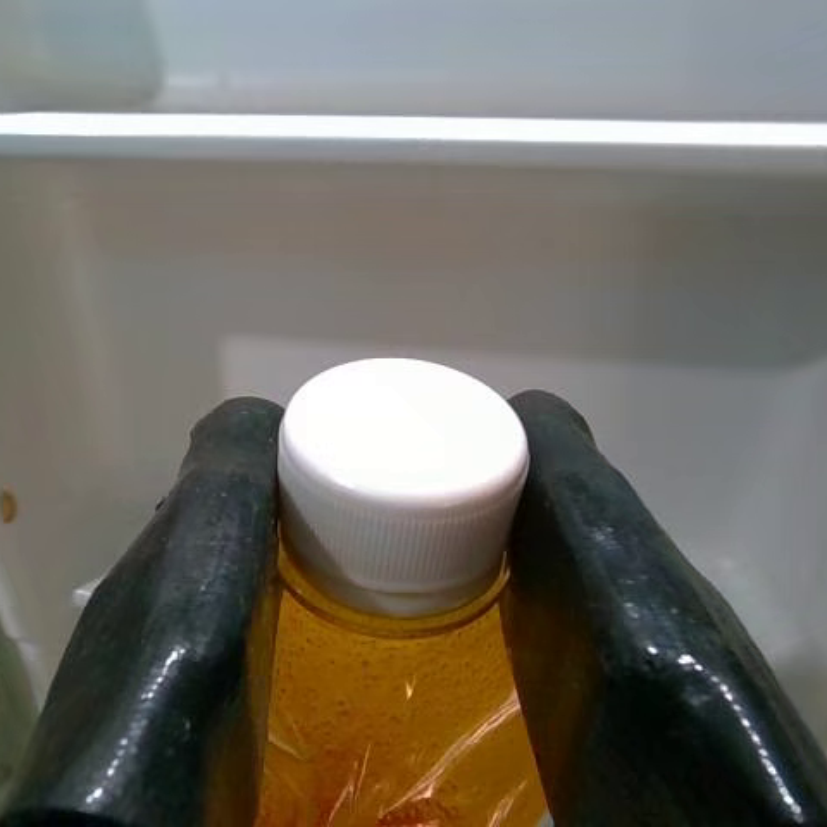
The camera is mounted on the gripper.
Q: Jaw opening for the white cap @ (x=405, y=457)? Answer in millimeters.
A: 26 millimeters
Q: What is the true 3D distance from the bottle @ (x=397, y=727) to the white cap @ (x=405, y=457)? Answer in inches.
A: 1.6 inches
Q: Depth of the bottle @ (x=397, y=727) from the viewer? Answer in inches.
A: 3.5 inches
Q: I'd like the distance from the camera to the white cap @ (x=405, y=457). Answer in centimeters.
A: 7.2 centimeters
